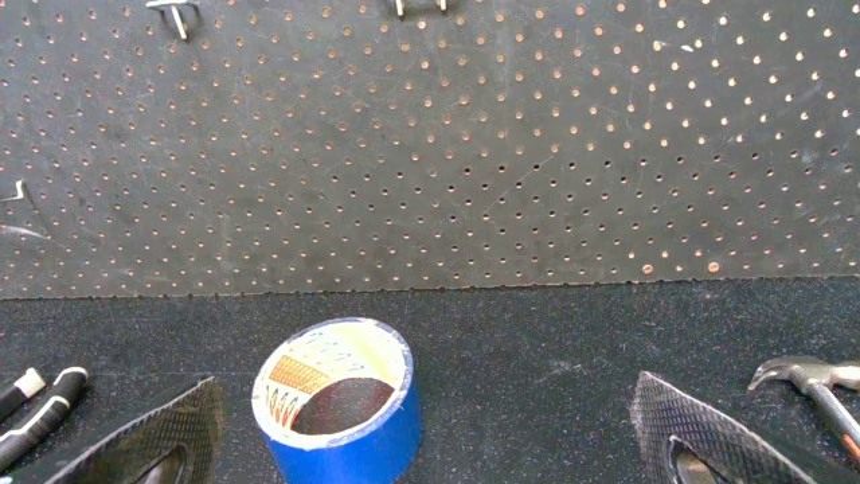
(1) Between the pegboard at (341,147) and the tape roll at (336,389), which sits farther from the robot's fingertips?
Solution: The pegboard
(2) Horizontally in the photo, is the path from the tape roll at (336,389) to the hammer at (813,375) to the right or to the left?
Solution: Right
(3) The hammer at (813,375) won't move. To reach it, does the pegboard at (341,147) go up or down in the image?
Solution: Down
